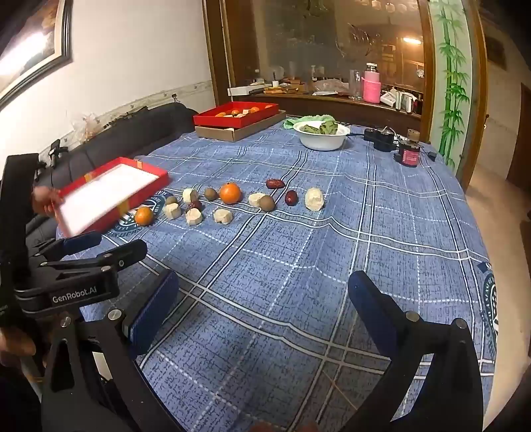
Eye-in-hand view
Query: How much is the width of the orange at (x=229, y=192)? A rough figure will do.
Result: 0.04 m.
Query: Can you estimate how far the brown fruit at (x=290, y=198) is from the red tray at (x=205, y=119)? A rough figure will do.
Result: 0.52 m.
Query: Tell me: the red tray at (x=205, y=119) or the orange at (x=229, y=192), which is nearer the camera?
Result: The orange.
